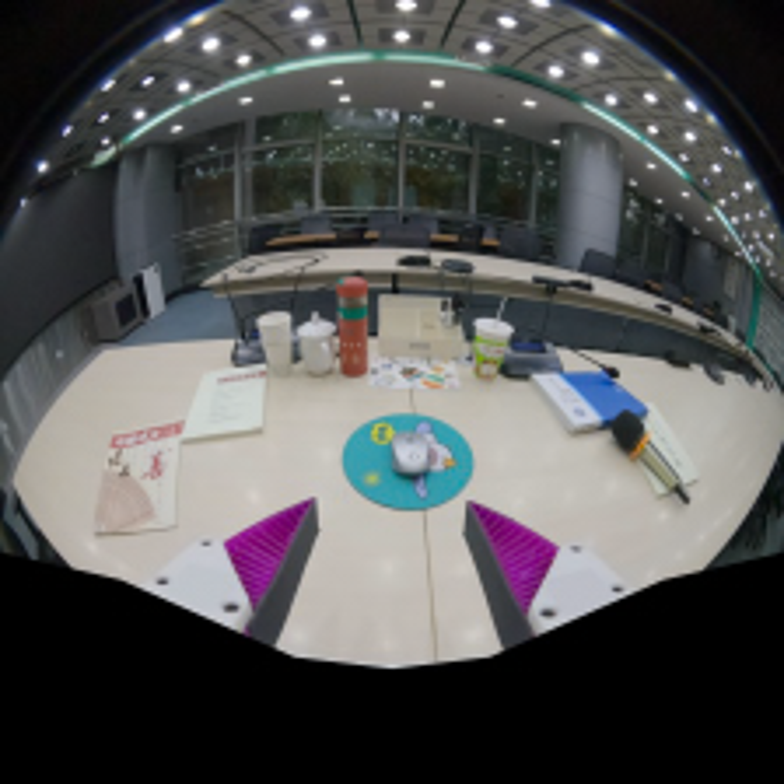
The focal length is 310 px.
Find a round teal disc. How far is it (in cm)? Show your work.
Pixel: (369, 453)
Opposite edges: (344, 462), (470, 462)
Size in pixels = 470 - 344 = 126 px
Actual size ~ 21.3 cm
Depth = focal length * actual size / size in pixels = 310 * 21.3 / 126 = 52.4 cm
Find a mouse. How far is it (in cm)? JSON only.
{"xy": [411, 449], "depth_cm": 47.9}
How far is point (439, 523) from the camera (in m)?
0.404
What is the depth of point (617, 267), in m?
3.181
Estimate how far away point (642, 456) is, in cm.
46.9
